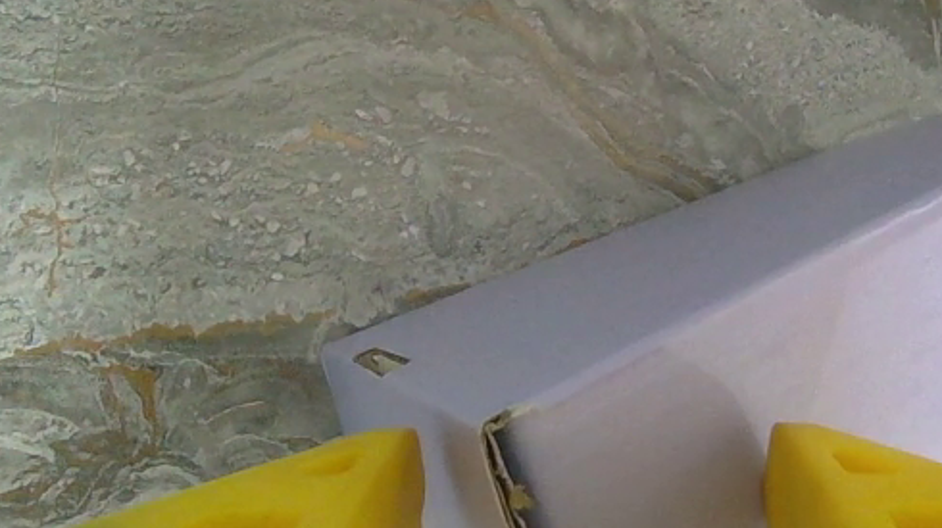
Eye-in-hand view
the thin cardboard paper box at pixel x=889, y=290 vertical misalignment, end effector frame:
0.5 inches up.
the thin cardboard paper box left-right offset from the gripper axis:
1.6 inches right.
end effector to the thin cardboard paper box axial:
0.8 inches.
